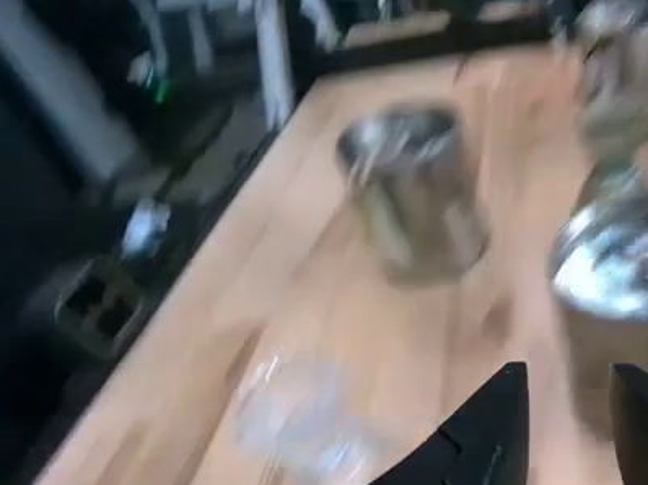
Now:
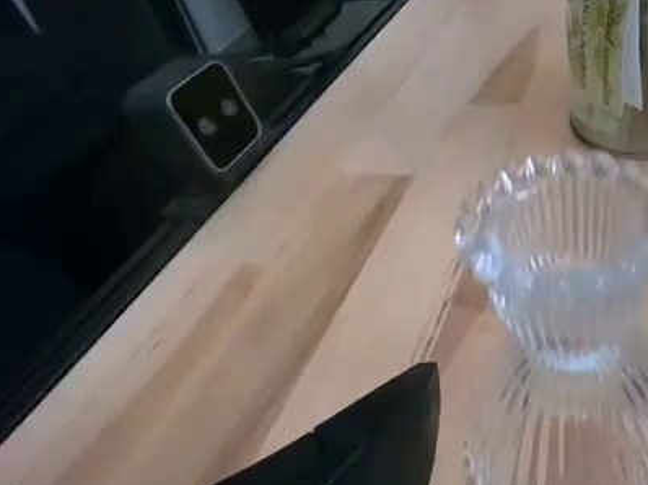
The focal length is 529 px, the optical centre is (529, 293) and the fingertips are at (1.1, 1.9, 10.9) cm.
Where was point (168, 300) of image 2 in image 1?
[75, 460]
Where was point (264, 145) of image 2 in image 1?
[144, 314]
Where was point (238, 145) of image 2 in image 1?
[120, 324]
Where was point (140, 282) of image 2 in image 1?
[49, 450]
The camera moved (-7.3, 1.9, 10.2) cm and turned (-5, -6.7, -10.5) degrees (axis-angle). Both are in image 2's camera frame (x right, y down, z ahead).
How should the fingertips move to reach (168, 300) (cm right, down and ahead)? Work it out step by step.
In image 1: (75, 460)
Lens distortion: small
Corrected for the turn = (75, 460) rotated by (5, 6.7, 10.5) degrees = (163, 328)
Parallax in y = 328 - 300 = 28 px
Pixels from centre = 328 - 293 = 35 px
Depth = (focal length × move down - pixels from centre × move ahead) / parallax = (529 × 1.9 - 35 × 10.2) / 28 = (1005.1 - 357) / 28 = 648.1 / 28 = 23.1 cm
Right of the camera ≈ -16.0 cm
Down from the camera ≈ 0.3 cm
From the fingertips = (right, down, depth) - fingertips = (-16.0, 0.3, 23.1) - (1.1, 1.9, 10.9) = (-17.1, -1.6, 12.2) cm
Between the fingers? no
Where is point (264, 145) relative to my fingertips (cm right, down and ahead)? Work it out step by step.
In image 1: (144, 314)
Lens distortion: small
Corrected for the turn = (144, 314) rotated by (5, 6.7, 10.5) degrees = (236, 208)
Parallax in y = 208 - 145 = 63 px
Pixels from centre = 208 - 293 = -85 px
Depth = (focal length × move down - pixels from centre × move ahead) / parallax = (529 × 1.9 - (-85) × 10.2) / 63 = (1005.1 - (-867)) / 63 = 1872.1 / 63 = 29.7 cm
Right of the camera = (x - centre x) × depth / focal length = (264 - 529) × 29.7 / 529 = -14.9 cm
Down from the camera = (y - centre y) × depth / focal length = (145 - 293) × 29.7 / 529 = -8.3 cm
From the fingertips = (right, down, depth) - fingertips = (-14.9, -8.3, 29.7) - (1.1, 1.9, 10.9) = (-16.0, -10.2, 18.8) cm
Between the fingers? no
